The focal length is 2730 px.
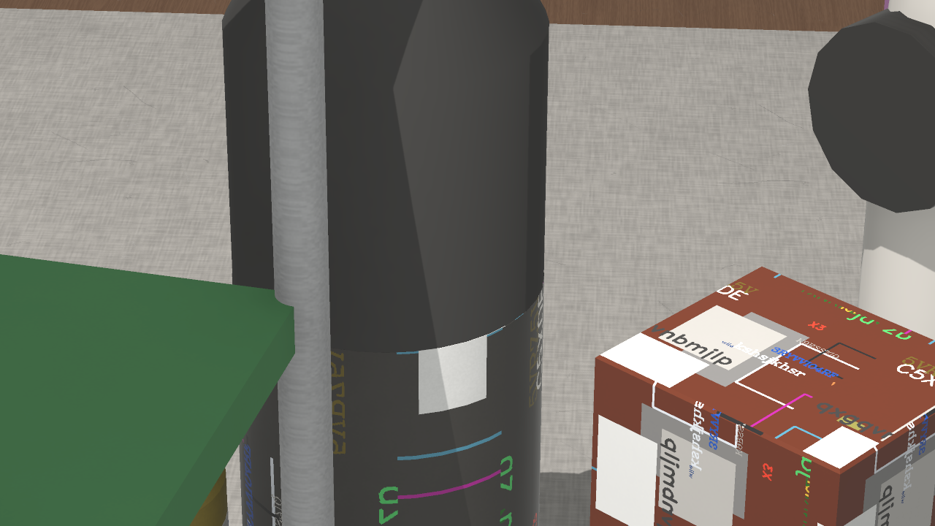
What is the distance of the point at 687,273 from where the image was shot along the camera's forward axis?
1095mm

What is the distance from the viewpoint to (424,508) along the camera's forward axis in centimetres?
75.7

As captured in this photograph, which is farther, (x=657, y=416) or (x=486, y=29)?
(x=486, y=29)

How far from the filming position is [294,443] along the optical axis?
2.331ft

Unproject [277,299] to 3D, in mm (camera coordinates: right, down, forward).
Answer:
(-48, 9, 693)

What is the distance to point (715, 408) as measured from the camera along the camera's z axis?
0.62m

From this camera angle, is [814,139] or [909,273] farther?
[814,139]

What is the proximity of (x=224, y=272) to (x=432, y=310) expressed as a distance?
0.38 m

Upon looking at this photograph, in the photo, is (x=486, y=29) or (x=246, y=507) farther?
(x=246, y=507)

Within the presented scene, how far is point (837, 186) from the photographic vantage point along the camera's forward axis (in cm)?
116.4

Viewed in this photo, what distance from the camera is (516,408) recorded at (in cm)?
76.2

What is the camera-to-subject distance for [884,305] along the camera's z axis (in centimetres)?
92.5

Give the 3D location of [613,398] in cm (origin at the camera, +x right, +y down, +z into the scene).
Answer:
(3.5, 3.2, 64.6)

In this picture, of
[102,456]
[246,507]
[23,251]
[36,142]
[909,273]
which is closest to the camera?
[102,456]

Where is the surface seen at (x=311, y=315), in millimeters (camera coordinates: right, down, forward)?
(-40, 13, 692)

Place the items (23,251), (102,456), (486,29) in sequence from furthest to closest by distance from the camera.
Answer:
(23,251) > (486,29) > (102,456)

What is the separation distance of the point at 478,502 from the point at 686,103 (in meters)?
0.50

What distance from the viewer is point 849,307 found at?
0.67 meters

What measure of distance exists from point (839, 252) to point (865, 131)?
0.742ft

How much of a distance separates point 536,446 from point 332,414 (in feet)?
0.23

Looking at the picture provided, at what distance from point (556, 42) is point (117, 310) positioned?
2.072 ft

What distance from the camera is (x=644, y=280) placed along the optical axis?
109.0 cm

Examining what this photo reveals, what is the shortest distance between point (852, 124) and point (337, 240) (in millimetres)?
242
